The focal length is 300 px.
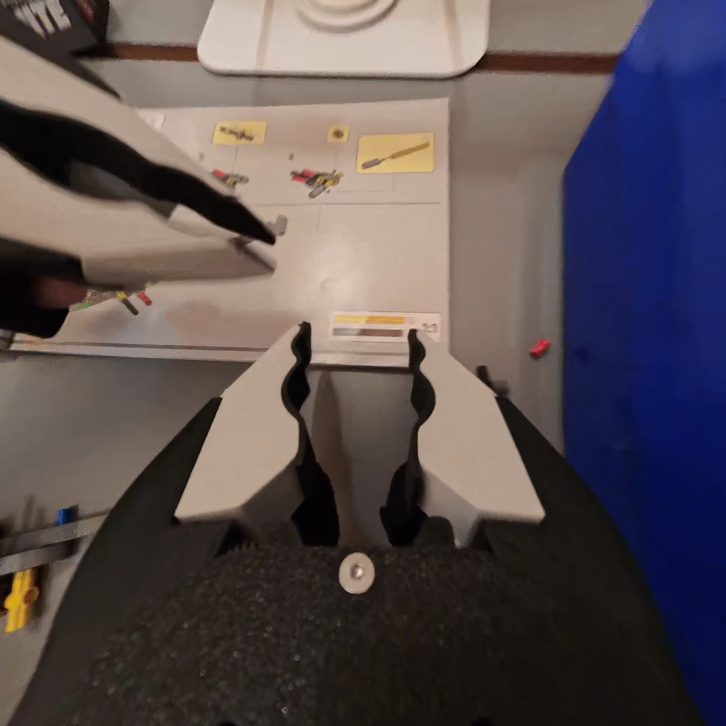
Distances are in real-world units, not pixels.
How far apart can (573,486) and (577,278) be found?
134 mm

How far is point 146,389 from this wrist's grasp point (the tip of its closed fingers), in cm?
13.2

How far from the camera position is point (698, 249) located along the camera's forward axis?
8.6 cm

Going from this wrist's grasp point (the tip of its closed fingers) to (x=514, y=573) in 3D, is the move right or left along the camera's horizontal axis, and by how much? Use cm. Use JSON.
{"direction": "right", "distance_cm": 2.5}

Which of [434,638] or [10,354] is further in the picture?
[10,354]

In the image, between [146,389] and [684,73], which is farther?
[146,389]

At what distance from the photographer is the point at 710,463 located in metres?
0.07

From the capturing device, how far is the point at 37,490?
0.545 ft

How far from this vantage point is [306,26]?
0.801ft

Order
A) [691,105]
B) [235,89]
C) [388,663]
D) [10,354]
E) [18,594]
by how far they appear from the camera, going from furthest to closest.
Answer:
1. [235,89]
2. [10,354]
3. [18,594]
4. [691,105]
5. [388,663]

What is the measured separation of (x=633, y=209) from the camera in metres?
0.12

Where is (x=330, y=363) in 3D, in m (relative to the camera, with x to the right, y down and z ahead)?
(-0.018, 0.000, 0.171)

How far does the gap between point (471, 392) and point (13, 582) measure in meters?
0.23

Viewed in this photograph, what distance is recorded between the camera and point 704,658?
0.232 feet

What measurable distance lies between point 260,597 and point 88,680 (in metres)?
0.02

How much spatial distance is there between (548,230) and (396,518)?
0.19 meters

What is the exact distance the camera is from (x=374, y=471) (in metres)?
0.16

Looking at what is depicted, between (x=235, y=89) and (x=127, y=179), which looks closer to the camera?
(x=127, y=179)

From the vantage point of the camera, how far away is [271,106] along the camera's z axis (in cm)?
22.9

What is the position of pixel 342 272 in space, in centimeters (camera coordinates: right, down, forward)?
(-1.2, -5.5, 18.6)

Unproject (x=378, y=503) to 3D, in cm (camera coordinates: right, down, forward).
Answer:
(0.8, 7.1, 15.4)

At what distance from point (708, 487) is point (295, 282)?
186 mm

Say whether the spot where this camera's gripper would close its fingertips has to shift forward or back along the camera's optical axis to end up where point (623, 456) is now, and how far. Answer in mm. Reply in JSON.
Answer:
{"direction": "back", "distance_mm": 45}

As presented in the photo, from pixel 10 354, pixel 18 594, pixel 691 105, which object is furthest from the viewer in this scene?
pixel 10 354

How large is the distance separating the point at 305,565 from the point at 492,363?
147 mm

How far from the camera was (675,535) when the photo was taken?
82mm

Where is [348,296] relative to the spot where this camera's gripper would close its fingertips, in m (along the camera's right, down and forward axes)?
(-0.008, -0.024, 0.029)
